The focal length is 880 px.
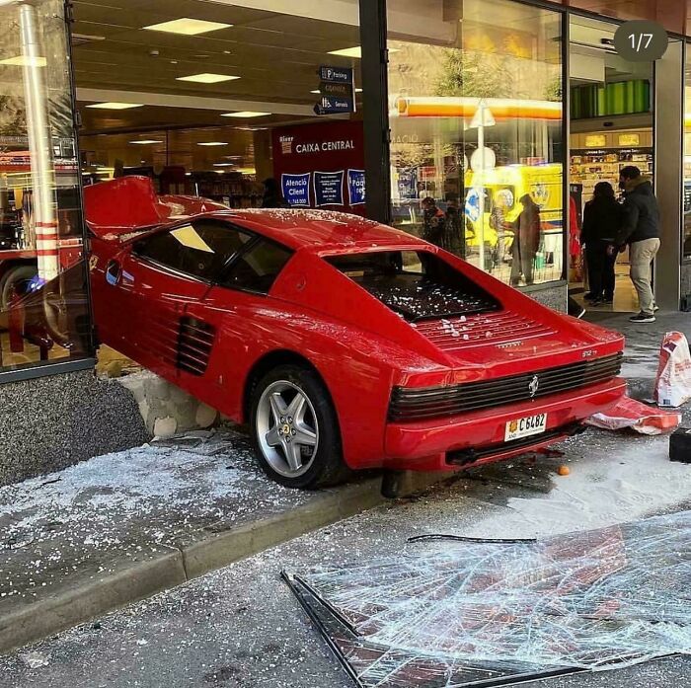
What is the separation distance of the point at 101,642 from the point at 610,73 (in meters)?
12.5

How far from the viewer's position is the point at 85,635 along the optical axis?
12.3 feet

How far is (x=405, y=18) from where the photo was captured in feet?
28.7

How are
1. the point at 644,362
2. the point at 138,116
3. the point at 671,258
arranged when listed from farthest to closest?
the point at 138,116 > the point at 671,258 > the point at 644,362

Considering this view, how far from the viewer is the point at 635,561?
4.32m

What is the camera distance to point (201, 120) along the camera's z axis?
20.5m

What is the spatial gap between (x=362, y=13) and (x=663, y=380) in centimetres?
442

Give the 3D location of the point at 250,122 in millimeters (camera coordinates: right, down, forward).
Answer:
(-2282, -5298, 21203)

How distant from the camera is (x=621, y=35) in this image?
10.6 meters

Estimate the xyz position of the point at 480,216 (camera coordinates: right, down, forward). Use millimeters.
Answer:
(1489, -1408, 9781)

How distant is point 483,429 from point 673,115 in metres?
9.74

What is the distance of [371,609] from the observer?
3.84 m

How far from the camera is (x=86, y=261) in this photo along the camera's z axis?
5.86 m

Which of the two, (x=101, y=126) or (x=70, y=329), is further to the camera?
(x=101, y=126)

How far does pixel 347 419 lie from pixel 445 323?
99cm

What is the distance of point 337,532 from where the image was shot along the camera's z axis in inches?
191

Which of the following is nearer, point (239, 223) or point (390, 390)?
point (390, 390)

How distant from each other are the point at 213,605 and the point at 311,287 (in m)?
1.95

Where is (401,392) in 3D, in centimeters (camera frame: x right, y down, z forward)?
(28, 24, 446)

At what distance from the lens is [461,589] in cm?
403

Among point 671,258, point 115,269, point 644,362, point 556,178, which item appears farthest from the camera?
point 671,258

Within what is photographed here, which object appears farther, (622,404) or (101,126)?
(101,126)

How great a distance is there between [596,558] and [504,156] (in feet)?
21.3
